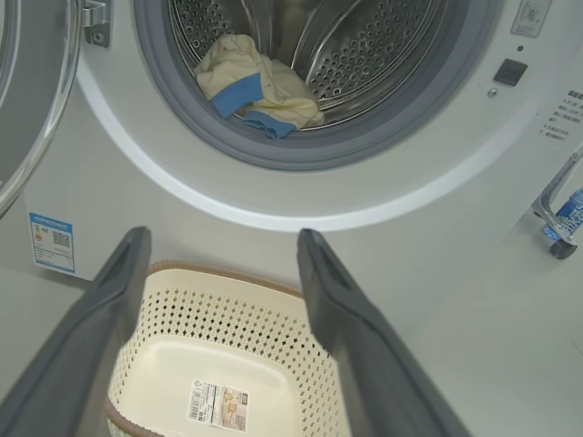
Depth to the point at column 296, row 3, please.

In camera coordinates, the point at column 296, row 3 has a depth of 27.1in.

Is the point at column 232, row 314 at a shallower depth than the point at column 407, row 124? Answer yes or no.

No

Distance of the point at column 310, row 184 from the lens?

The estimated depth of the point at column 310, row 184 from the camera is 18.7in.

Need the farther of the point at column 575, row 362 and the point at column 577, row 16 from the camera.

Of the point at column 575, row 362 and the point at column 577, row 16, the more remote from the camera is the point at column 575, row 362.

Range to the point at column 556, row 289?

The camera's distance to the point at column 556, row 289 comes out to 42.4in.

how far the point at column 296, row 3 from the point at column 310, row 184

The point at column 296, row 3 and the point at column 310, row 184 sit about 16.1in from each other.

